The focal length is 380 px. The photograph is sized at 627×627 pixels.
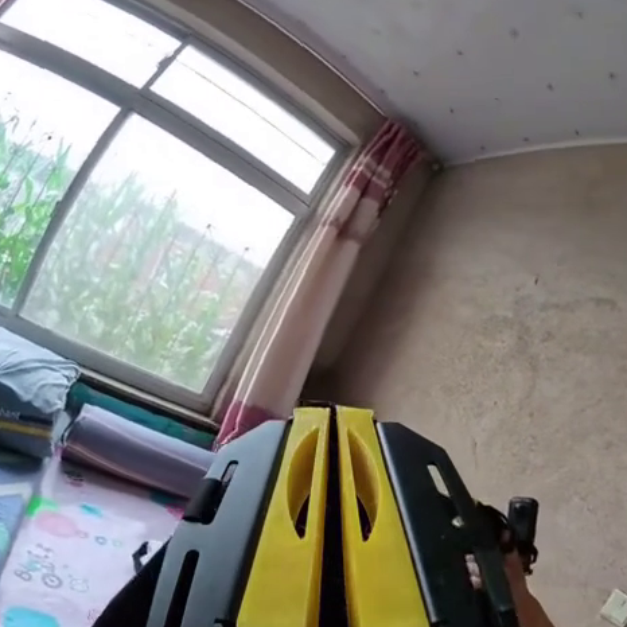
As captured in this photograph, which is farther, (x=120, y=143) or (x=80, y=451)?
(x=120, y=143)

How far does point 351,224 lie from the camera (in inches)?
90.21

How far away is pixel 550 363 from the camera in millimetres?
1327

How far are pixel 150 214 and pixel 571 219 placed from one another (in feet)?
7.401

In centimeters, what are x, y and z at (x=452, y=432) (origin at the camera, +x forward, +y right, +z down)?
(152.1, 61.3, 50.5)

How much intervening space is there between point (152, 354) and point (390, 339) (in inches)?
55.57

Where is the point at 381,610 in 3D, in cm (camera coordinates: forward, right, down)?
(5.3, 1.2, 5.3)

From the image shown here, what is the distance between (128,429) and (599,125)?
2818mm

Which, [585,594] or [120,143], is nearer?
[585,594]

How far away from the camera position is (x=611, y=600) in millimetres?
701

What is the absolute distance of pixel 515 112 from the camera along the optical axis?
193.5cm

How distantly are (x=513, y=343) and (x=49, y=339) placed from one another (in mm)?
2393

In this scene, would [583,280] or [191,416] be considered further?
[191,416]

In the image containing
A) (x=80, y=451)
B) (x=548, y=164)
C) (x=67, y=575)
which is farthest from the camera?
(x=548, y=164)

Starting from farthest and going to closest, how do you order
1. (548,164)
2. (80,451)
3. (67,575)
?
(548,164) → (80,451) → (67,575)

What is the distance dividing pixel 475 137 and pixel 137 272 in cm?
225.5

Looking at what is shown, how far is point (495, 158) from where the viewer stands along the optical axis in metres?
2.282

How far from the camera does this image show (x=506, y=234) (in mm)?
1869

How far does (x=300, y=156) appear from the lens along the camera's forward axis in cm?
249.4

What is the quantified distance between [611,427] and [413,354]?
106.6 centimetres

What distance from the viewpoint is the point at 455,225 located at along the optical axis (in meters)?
2.216

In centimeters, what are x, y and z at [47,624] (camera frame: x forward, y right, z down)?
(53.5, -64.4, 63.9)

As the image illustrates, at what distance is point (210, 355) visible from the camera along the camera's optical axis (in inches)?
91.44
